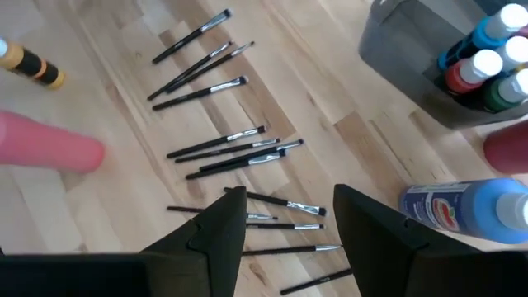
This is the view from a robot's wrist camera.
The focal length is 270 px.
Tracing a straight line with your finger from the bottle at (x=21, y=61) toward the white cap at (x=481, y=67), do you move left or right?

right

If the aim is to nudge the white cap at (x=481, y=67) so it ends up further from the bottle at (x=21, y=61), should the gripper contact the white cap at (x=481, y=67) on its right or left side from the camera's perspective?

left

